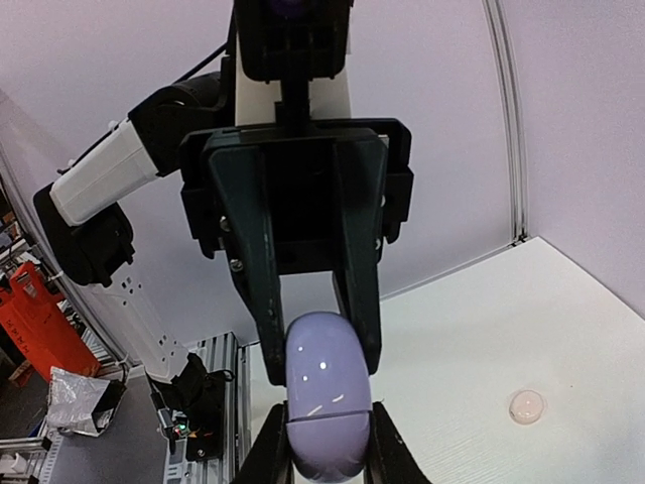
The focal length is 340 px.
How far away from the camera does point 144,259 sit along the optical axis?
25.38 inches

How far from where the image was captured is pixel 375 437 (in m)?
0.072

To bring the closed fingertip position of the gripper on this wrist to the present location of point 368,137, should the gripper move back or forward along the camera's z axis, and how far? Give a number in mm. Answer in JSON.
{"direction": "forward", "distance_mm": 33}

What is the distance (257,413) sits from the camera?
53.8 cm

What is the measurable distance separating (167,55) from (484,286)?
0.725 meters

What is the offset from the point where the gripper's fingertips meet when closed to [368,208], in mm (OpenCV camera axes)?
(13, -63, 14)

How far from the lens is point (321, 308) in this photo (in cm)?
73.6

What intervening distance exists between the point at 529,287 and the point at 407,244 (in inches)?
10.93

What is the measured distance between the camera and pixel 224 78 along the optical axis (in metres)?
0.191

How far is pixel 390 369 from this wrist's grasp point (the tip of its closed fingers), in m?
0.490

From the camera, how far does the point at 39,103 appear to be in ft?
1.503

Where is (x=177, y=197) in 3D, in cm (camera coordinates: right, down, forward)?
(-27.4, -8.2, 60.4)

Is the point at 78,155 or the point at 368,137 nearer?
the point at 368,137

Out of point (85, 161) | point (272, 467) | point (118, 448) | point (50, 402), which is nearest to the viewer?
point (272, 467)

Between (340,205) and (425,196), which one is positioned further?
(425,196)

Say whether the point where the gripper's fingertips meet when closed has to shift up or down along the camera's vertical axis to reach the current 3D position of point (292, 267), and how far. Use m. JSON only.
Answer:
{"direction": "up", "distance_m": 0.041}

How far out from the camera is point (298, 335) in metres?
0.081

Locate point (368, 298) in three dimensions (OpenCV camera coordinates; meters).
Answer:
(0.012, 0.016, 0.092)

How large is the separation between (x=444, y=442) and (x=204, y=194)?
44.8 centimetres

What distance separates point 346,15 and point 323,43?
0.040 feet

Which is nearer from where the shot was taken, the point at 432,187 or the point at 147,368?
the point at 147,368

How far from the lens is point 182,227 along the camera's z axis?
0.631 metres

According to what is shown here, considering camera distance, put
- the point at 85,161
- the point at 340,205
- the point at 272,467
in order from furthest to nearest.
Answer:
the point at 85,161
the point at 340,205
the point at 272,467

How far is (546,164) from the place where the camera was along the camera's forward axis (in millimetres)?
590

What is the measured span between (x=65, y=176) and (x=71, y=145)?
0.339m

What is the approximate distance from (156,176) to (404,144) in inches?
7.47

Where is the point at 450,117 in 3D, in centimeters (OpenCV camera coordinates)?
(25.1, -24.4, 62.0)
